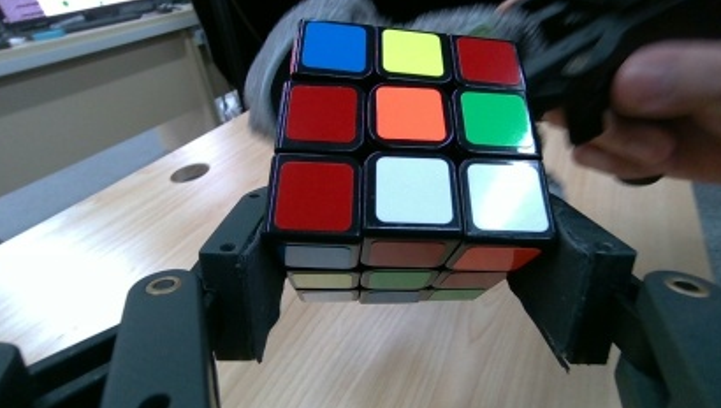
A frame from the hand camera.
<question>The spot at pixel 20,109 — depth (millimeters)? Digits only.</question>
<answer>1228</answer>
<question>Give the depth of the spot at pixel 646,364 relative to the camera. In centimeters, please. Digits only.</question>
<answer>6.4</answer>
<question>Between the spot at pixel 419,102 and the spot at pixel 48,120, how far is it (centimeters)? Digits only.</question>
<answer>165.1</answer>
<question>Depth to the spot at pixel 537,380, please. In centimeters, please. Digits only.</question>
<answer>21.1</answer>
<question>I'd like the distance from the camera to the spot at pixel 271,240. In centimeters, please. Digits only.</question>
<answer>7.8</answer>
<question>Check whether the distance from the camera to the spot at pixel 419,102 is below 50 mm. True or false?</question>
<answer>false</answer>
